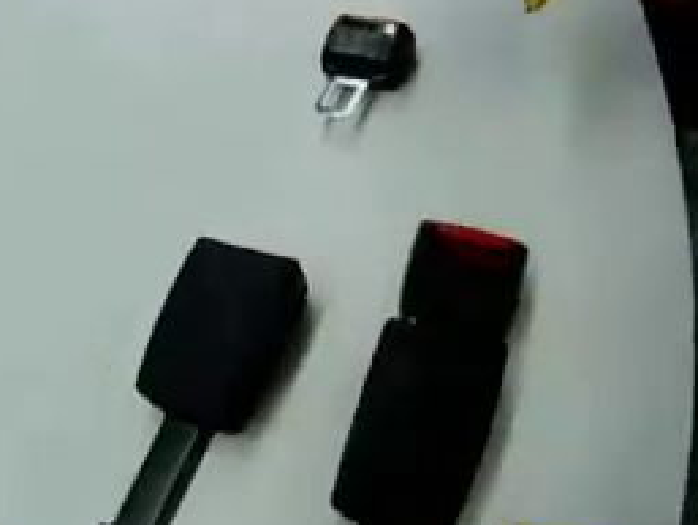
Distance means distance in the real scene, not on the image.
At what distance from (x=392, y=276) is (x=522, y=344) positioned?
2.63 inches

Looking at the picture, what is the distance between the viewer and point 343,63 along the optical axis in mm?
329

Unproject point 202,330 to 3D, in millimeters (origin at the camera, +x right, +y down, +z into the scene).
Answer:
(-58, 27, 222)

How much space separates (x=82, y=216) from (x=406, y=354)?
198 mm

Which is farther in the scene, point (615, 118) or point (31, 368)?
point (615, 118)

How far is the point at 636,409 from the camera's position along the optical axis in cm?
22.1

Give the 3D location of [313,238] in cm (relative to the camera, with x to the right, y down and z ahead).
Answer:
(-1.7, -1.2, 27.7)

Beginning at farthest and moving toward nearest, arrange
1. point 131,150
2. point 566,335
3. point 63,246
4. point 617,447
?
point 131,150 → point 63,246 → point 566,335 → point 617,447

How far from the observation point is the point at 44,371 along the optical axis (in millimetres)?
242

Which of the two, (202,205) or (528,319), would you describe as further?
(202,205)

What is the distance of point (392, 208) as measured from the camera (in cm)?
28.5

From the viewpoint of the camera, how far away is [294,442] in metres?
0.223

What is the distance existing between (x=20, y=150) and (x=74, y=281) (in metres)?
0.129

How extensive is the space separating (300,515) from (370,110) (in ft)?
0.726

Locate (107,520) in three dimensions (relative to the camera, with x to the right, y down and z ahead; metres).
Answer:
(-0.094, 0.108, 0.204)

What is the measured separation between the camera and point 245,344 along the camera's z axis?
0.223 m

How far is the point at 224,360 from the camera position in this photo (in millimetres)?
219

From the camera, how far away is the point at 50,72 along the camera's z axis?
0.379 m

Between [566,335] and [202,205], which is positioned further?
[202,205]

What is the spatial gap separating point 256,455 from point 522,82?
26.0 cm

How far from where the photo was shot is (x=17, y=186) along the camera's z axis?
31.3 centimetres

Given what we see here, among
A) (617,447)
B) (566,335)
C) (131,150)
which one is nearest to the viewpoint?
(617,447)
